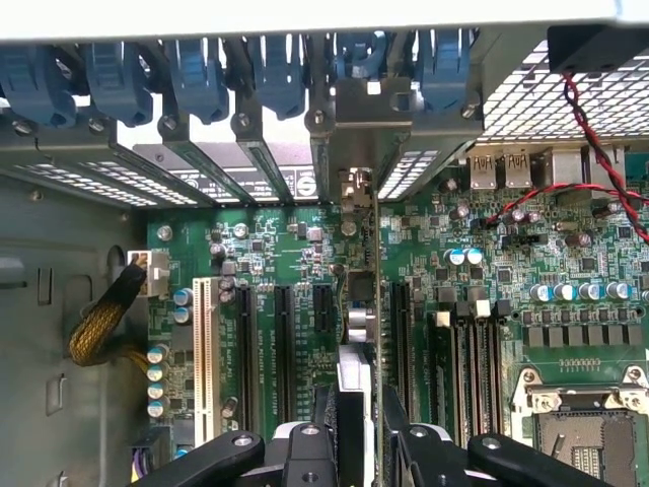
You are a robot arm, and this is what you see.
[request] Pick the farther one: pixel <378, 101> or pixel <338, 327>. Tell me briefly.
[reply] Out of pixel <378, 101> and pixel <338, 327>, the one further from the camera is pixel <338, 327>.
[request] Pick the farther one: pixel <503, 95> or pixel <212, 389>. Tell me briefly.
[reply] Out of pixel <503, 95> and pixel <212, 389>, the one further from the camera is pixel <212, 389>.
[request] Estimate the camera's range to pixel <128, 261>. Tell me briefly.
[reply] The depth of pixel <128, 261> is 193 millimeters.
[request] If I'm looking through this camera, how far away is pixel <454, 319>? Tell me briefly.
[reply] In camera coordinates, pixel <454, 319> has a depth of 200 millimeters.
